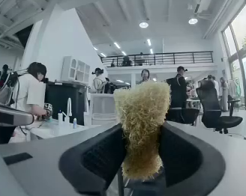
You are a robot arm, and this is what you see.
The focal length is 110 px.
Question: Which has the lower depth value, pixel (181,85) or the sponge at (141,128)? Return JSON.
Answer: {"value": "sponge at (141,128)"}

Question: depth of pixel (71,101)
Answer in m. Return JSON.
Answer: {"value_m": 1.735}

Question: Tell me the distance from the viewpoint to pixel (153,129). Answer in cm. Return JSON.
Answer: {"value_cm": 9.4}

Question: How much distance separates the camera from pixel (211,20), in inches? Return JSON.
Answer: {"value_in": 144.6}

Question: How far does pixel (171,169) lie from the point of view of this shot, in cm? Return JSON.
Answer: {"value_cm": 8.6}

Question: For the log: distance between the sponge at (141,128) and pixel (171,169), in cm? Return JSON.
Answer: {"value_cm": 4.3}

